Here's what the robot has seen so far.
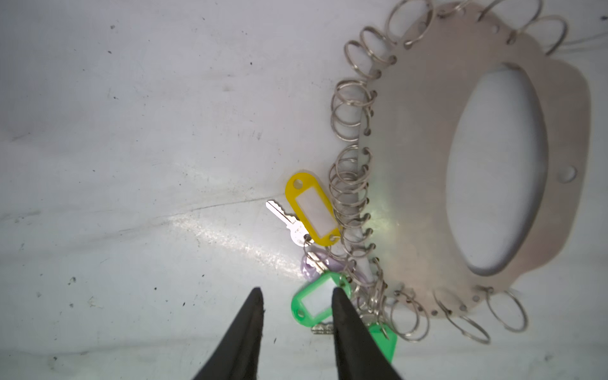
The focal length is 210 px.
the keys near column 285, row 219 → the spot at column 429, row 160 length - 10 centimeters
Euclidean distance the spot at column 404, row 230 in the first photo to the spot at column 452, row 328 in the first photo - 8 centimeters
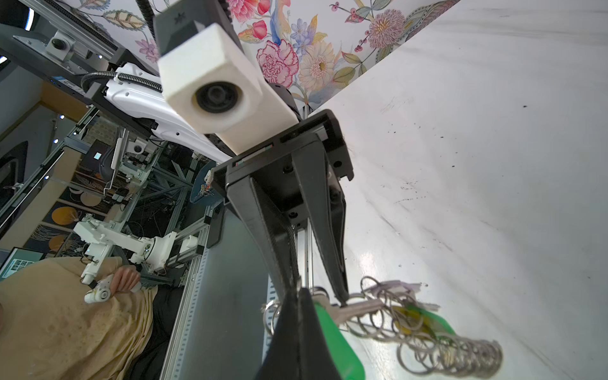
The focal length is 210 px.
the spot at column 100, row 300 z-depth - 74 centimeters
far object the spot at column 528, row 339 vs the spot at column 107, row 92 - the spot at column 107, row 92
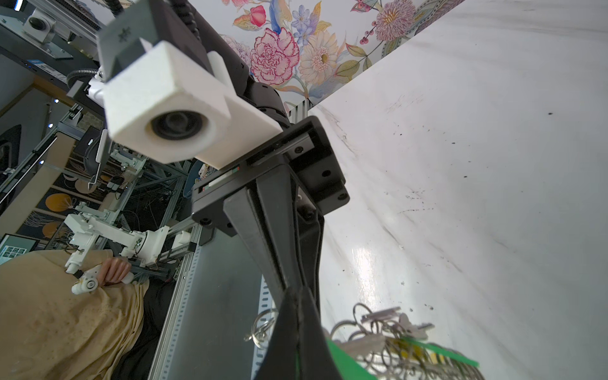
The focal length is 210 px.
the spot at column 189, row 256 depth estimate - 75 centimeters
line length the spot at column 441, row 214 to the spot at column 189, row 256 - 76 centimeters
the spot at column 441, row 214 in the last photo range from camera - 31 centimeters
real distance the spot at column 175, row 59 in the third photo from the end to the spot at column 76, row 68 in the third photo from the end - 7 centimeters
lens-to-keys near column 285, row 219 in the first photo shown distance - 15 centimeters
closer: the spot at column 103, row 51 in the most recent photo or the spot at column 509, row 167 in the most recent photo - the spot at column 103, row 51 in the most recent photo
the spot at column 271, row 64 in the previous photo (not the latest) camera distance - 61 centimeters
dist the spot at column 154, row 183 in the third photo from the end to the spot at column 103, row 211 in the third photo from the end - 5 centimeters
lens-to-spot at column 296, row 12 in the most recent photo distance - 49 centimeters
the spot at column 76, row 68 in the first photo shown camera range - 13 centimeters
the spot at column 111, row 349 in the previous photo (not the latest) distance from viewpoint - 74 centimeters
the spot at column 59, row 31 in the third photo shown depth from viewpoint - 48 centimeters
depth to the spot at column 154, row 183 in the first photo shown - 14 centimeters
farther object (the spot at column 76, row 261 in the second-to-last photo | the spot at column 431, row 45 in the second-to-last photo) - the spot at column 76, row 261 in the second-to-last photo
